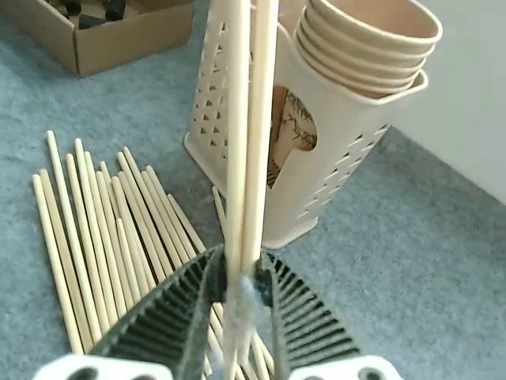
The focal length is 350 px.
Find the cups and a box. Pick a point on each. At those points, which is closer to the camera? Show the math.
Cups: pixel (367, 39), depth ~ 16.7 cm
Box: pixel (118, 36), depth ~ 35.1 cm
Depths: 16.7 < 35.1
Closer to the camera: cups
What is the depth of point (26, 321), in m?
0.215
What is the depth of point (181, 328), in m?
0.088
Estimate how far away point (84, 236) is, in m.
0.253
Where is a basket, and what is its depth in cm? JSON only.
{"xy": [331, 171], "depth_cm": 23.4}
